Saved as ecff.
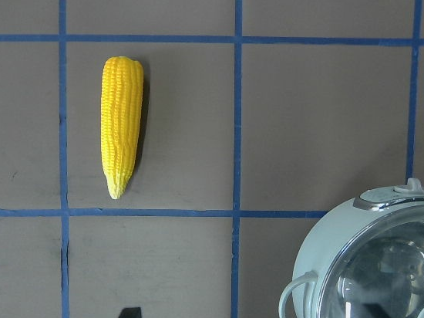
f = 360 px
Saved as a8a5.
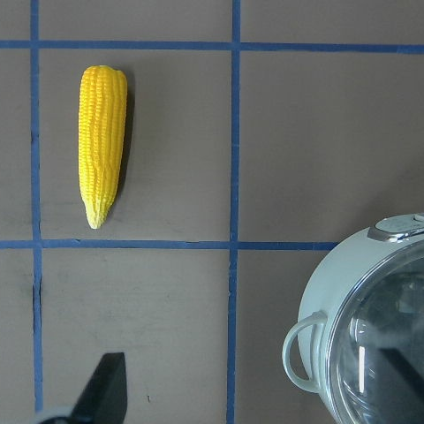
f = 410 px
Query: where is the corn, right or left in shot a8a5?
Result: left
